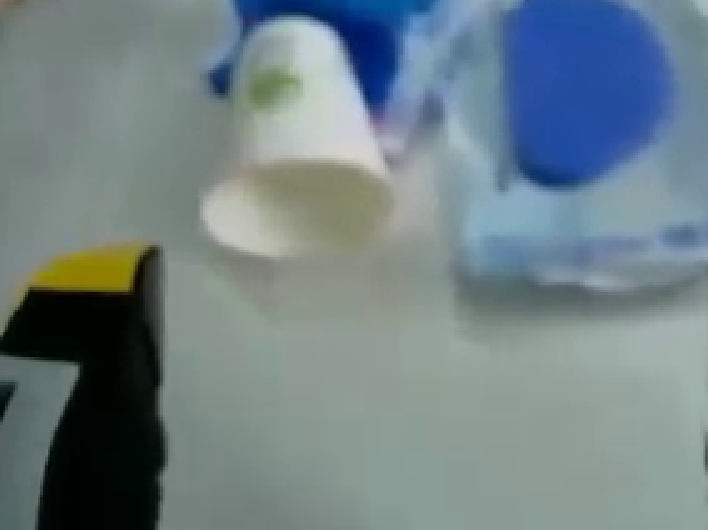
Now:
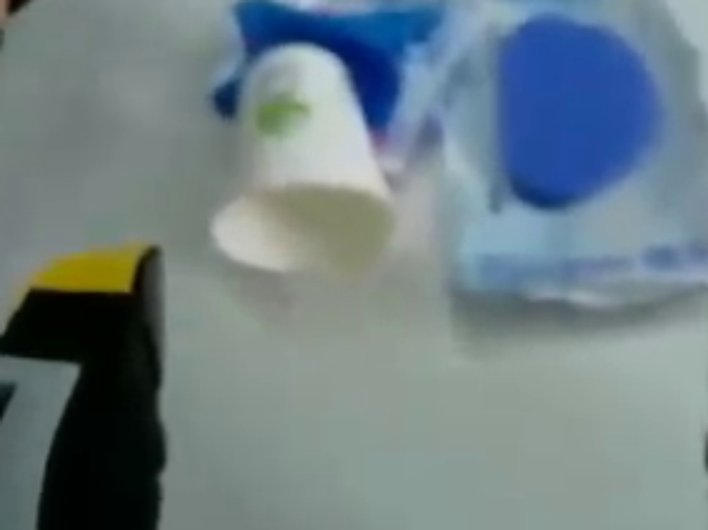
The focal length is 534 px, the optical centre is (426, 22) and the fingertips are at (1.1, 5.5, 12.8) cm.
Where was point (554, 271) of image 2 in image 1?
[565, 253]
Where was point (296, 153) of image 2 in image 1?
[287, 128]
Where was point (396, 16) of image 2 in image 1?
out of view
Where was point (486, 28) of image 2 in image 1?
[489, 1]
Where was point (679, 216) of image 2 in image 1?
[697, 193]
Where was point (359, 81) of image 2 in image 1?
[355, 53]
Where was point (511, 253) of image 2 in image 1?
[519, 234]
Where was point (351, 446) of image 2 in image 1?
[351, 441]
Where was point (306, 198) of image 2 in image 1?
[299, 175]
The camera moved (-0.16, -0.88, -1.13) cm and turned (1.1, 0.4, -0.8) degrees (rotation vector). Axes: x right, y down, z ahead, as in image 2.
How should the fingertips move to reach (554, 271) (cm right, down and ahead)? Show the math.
Match in image 1: (565, 253)
Lens distortion: too large to triangulate
Depth by eye ~ 17.7 cm
Right of the camera ~ 4.7 cm
Down from the camera ~ 9.2 cm
From the fingertips = (right, down, depth) - fingertips = (4.7, 9.2, 17.7) - (1.1, 5.5, 12.8) = (3.6, 3.7, 4.9) cm
Between the fingers? no
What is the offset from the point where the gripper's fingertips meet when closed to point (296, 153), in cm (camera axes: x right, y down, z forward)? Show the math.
Match in image 1: (287, 128)
Lens distortion: too large to triangulate
Depth by eye ~ 18.2 cm
Right of the camera ~ -4.6 cm
Down from the camera ~ 4.7 cm
From the fingertips = (right, down, depth) - fingertips = (-4.6, 4.7, 18.2) - (1.1, 5.5, 12.8) = (-5.7, -0.8, 5.4) cm
Between the fingers? no
